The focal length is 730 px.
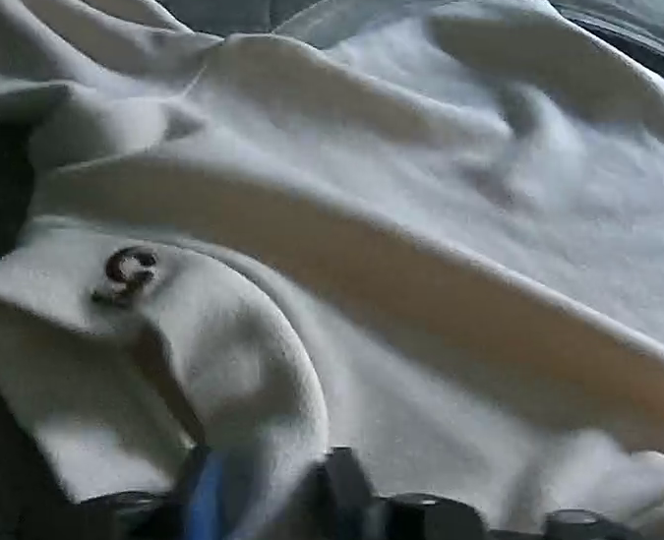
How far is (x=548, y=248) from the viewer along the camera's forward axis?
0.25 metres

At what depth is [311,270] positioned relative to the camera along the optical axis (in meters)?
0.18

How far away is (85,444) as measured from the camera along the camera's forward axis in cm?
15.0

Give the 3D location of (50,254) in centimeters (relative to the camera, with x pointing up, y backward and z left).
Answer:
(0.4, -17.4, 7.1)

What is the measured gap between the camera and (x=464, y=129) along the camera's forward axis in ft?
0.93

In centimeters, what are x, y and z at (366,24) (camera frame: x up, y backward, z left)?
(12.3, -35.1, -1.9)

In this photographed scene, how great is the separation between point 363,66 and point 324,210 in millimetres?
153

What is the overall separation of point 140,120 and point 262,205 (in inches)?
1.91

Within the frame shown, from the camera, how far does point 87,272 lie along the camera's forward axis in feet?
0.56

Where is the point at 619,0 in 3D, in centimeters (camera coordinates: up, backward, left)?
(17.7, -43.0, -19.1)

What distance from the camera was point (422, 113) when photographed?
277mm

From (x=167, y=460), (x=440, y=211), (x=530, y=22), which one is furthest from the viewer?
(x=530, y=22)

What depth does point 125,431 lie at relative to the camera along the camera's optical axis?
0.15m

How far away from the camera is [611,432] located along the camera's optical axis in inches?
6.80

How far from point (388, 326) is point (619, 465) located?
6.9cm

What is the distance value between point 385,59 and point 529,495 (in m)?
0.22

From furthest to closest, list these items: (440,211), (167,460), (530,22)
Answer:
(530,22), (440,211), (167,460)

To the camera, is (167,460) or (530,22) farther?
(530,22)

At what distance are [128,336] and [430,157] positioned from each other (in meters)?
0.15

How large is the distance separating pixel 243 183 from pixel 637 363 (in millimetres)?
111

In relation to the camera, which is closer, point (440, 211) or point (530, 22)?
point (440, 211)

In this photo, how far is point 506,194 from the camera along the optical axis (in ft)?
0.88
